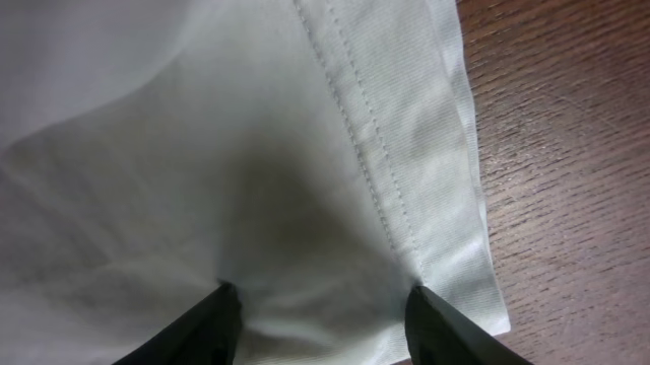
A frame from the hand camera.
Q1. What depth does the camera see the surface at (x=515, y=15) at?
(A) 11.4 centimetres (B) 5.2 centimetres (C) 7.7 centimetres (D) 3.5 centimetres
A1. C

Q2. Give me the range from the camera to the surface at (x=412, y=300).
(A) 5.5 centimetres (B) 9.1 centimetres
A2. B

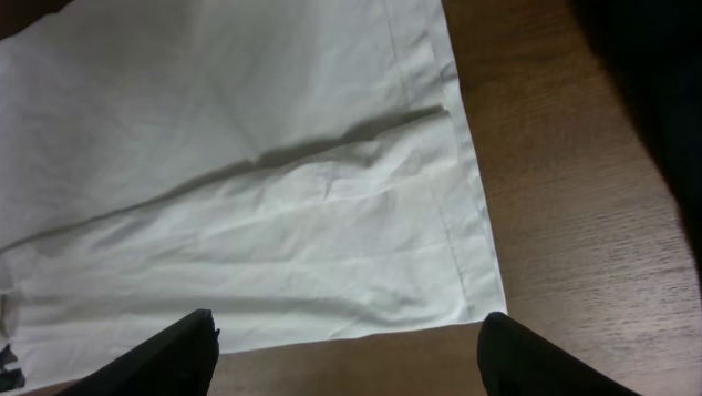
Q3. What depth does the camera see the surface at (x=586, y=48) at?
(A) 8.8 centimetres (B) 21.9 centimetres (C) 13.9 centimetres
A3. B

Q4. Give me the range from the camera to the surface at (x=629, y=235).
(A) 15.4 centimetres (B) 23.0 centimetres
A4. B

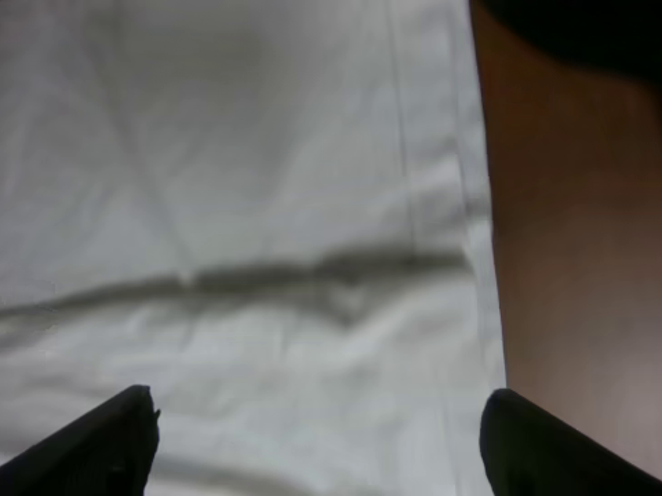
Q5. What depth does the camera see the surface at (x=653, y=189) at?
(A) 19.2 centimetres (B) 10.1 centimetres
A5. A

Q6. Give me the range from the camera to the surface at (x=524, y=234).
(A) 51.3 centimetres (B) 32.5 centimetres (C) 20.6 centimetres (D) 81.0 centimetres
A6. C

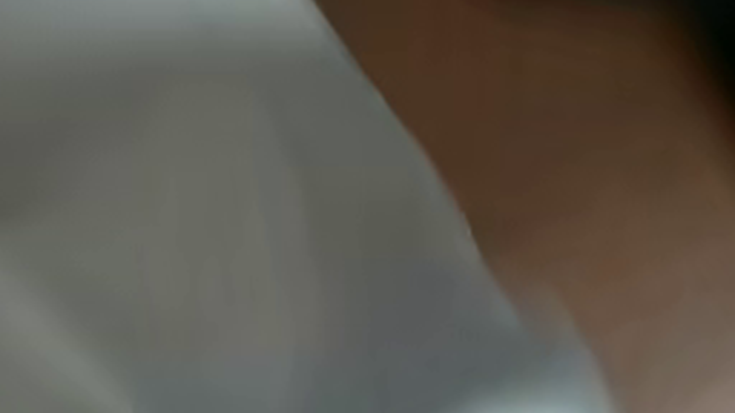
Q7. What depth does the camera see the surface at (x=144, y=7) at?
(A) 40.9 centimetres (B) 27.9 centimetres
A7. B

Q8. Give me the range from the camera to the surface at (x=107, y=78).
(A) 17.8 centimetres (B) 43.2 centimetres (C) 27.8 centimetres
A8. C

